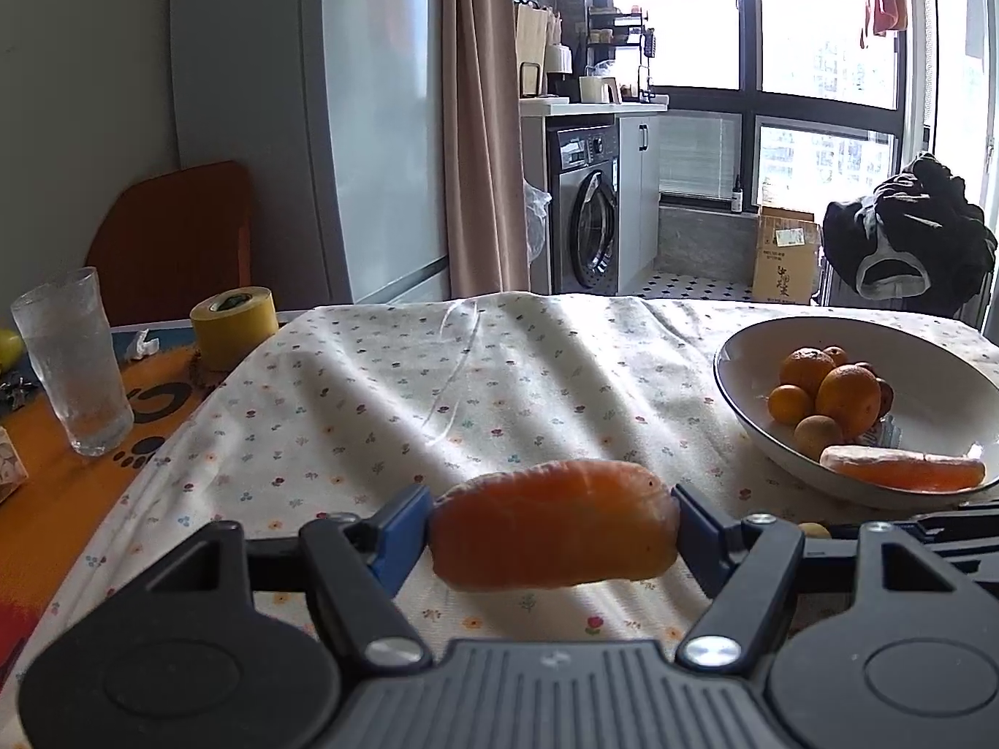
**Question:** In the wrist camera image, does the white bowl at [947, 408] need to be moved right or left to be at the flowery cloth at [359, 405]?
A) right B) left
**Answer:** B

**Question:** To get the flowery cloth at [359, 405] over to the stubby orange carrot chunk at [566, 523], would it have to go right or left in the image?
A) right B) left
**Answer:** A

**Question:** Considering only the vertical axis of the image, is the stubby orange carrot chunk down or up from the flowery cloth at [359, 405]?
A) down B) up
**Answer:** A

